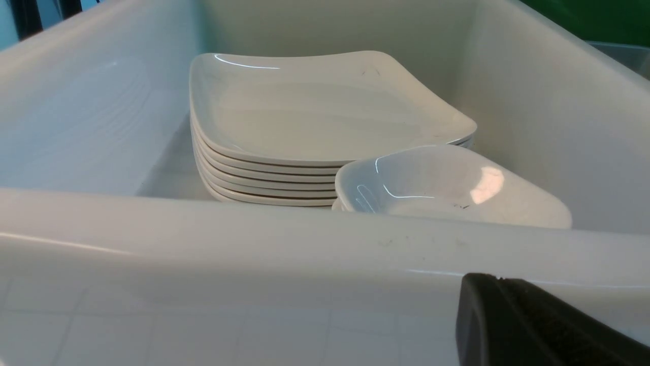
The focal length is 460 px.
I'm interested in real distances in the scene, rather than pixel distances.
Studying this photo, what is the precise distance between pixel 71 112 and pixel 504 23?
1.381 ft

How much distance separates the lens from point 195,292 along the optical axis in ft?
0.46

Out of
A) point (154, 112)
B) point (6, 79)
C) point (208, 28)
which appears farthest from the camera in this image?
point (208, 28)

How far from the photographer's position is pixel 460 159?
0.32 m

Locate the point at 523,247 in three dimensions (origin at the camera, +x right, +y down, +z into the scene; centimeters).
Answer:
(6.1, 1.8, 14.3)

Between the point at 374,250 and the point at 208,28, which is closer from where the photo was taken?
the point at 374,250

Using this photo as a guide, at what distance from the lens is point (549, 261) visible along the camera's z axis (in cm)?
14.0

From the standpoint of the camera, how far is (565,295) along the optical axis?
0.13 m

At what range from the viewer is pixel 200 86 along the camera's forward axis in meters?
0.47

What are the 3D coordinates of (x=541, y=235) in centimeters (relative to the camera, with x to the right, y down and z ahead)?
(6.9, 1.5, 14.8)

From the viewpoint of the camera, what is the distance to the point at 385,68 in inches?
20.82

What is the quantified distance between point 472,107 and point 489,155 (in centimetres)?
9.0

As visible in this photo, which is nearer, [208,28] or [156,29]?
[156,29]

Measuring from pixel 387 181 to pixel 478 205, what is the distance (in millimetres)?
61

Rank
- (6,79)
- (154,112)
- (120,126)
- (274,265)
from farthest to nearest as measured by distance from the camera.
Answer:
(154,112) → (120,126) → (6,79) → (274,265)

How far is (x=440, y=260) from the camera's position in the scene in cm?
13.7

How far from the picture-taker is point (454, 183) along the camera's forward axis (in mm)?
311

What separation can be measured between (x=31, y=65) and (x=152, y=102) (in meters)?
0.17

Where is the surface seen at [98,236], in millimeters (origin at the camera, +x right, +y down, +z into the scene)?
(-69, 14, 139)

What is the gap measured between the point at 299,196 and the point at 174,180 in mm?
137

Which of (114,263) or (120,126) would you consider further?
(120,126)

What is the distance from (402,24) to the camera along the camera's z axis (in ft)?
1.86

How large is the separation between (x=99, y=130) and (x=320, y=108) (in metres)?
0.20
